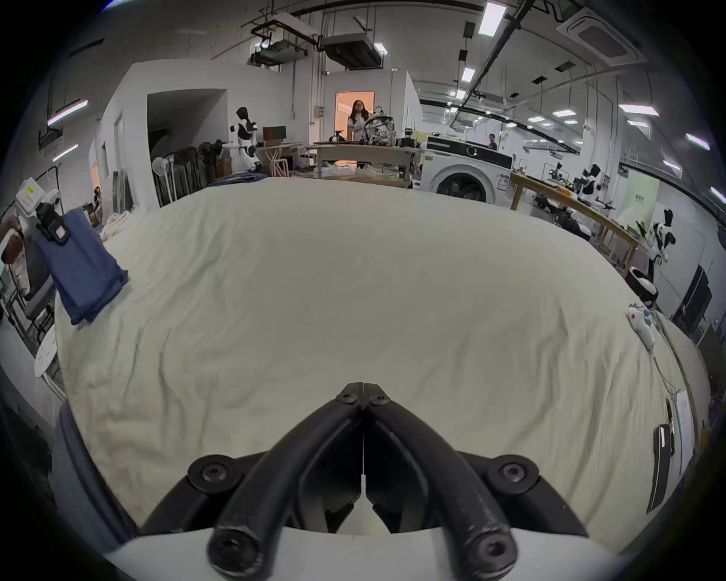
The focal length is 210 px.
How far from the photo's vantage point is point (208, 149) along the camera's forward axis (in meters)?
3.063

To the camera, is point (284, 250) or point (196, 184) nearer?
point (284, 250)

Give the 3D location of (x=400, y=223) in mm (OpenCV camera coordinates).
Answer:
(91, -161, 495)

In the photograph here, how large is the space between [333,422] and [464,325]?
0.225m

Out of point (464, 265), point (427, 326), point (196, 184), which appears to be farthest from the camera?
point (196, 184)

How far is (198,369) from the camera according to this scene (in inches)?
7.03

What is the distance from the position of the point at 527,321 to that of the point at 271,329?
35.1 cm

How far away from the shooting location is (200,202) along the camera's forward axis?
2.066 feet

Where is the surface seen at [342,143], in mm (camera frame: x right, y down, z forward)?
(-166, -1170, 1454)

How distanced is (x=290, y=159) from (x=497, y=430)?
6.145 metres

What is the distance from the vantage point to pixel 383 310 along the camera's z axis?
0.267 meters

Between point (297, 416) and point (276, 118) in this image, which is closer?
point (297, 416)

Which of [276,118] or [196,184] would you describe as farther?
[276,118]

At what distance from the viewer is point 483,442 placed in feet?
0.464

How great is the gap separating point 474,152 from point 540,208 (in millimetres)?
5798

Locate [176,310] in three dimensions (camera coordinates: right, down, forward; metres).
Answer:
(-0.269, 0.028, 0.233)

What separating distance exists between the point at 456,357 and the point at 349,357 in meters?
0.117

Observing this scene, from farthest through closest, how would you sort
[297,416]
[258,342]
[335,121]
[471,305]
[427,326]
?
[335,121]
[471,305]
[427,326]
[258,342]
[297,416]

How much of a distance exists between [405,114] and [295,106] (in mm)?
3121

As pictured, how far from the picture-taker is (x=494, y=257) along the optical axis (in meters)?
0.401

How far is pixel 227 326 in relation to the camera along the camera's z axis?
0.748 feet

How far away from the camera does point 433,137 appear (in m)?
1.084

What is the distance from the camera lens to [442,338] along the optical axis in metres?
0.235
